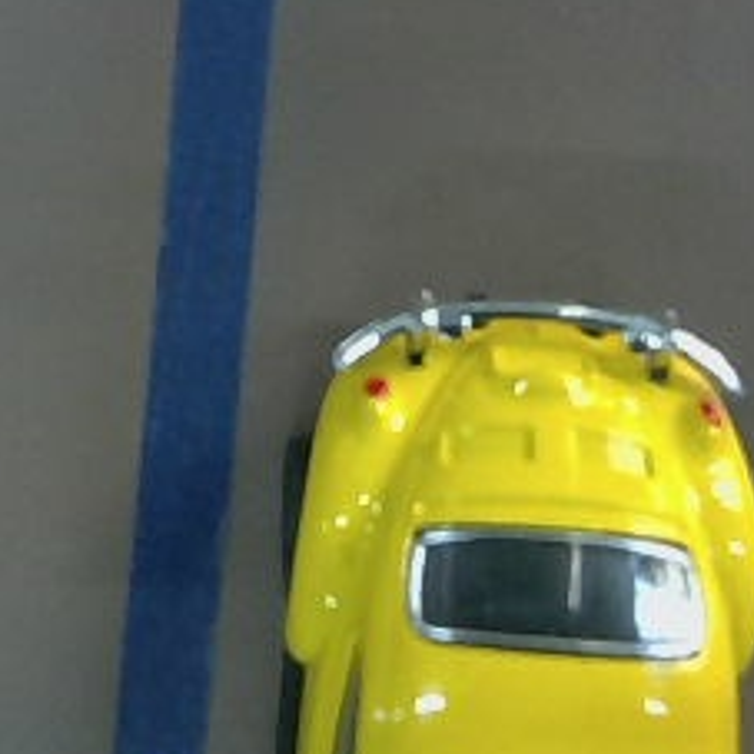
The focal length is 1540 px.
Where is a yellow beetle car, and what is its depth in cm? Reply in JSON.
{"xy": [526, 596], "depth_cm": 13.7}
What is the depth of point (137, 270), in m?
0.168
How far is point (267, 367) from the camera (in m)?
0.170
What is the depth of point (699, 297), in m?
0.169
